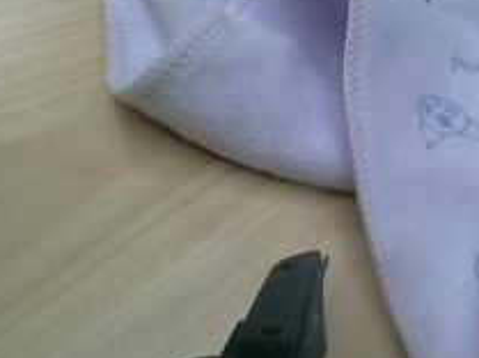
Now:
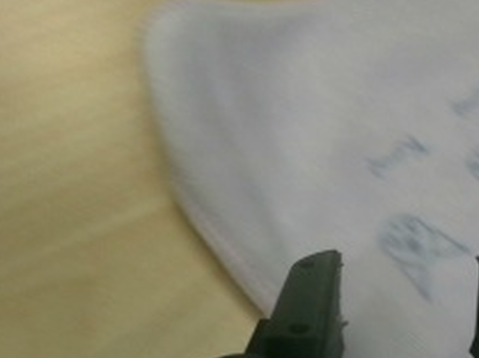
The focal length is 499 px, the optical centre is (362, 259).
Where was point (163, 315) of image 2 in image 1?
out of view
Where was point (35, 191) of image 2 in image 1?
out of view
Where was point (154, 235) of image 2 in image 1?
out of view
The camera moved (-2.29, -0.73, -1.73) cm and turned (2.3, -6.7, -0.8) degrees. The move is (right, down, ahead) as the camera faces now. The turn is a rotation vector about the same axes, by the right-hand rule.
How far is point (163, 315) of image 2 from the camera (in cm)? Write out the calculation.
In image 1: out of view, so can't triangulate
Depth by eye ~ 13.6 cm
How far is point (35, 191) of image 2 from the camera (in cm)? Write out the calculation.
In image 1: out of view, so can't triangulate
Depth by eye ~ 14.4 cm
